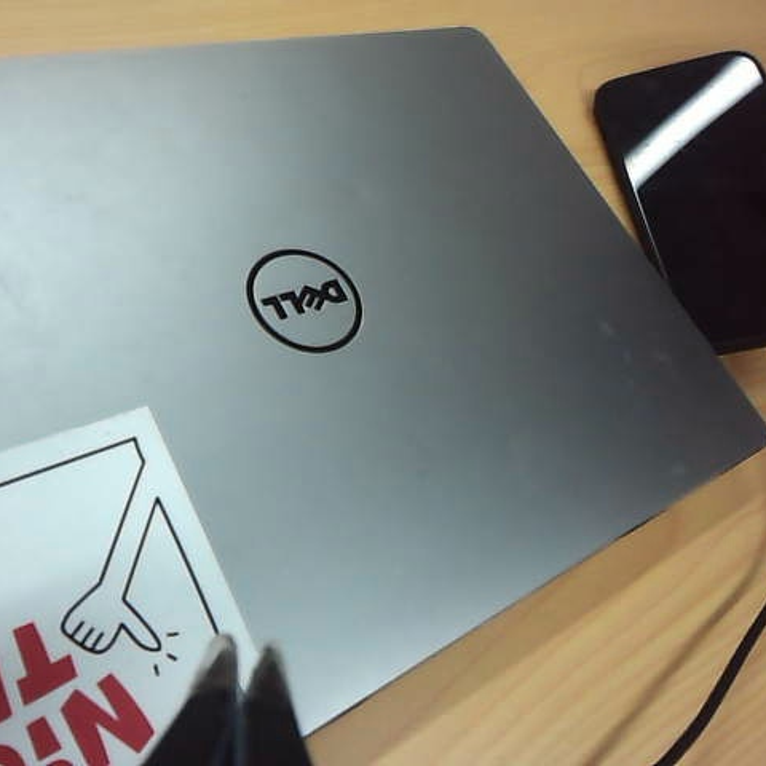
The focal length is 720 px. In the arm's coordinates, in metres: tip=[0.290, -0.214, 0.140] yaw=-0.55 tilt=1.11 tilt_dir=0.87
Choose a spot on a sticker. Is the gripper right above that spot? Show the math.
Sticker: at (16, 607)
Going straight down, the gripper lands at: (159, 753)
Offset right in the picture ~ -0.037 m
Offset up in the picture ~ 0.029 m
Picture right, in the arm's axes = (cos(yaw), sin(yaw)) = (cos(-0.55), sin(-0.55)) = (0.853, -0.523)
Picture up, in the arm's axes = (-sin(yaw), cos(yaw)) = (0.523, 0.853)
Move = offset right * picture right + offset up * picture up = -0.037 * (0.853, -0.523) + 0.029 * (0.523, 0.853) = (-0.016, 0.044) m
Goal = tip + move = (0.290, -0.214) + (-0.016, 0.044) = (0.274, -0.170) m
Distance to move = sqrt((-0.016)**2 + 0.044**2) = 0.047 m
Lined up (within 0.02 m)? 0.047 >= 0.02, so no
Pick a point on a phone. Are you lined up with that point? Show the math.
Phone: at (701, 134)
Going straight down, the gripper lands at: (159, 753)
Offset right in the picture ~ 0.225 m
Offset up in the picture ~ 0.284 m
Picture right, in the arm's axes = (cos(yaw), sin(yaw)) = (cos(-0.55), sin(-0.55)) = (0.853, -0.523)
Picture up, in the arm's axes = (-sin(yaw), cos(yaw)) = (0.523, 0.853)
Move = offset right * picture right + offset up * picture up = 0.225 * (0.853, -0.523) + 0.284 * (0.523, 0.853) = (0.340, 0.125) m
Goal = tip + move = (0.290, -0.214) + (0.340, 0.125) = (0.630, -0.089) m
Distance to move = sqrt(0.340**2 + 0.125**2) = 0.362 m
Lined up (within 0.02 m)? 0.362 >= 0.02, so no
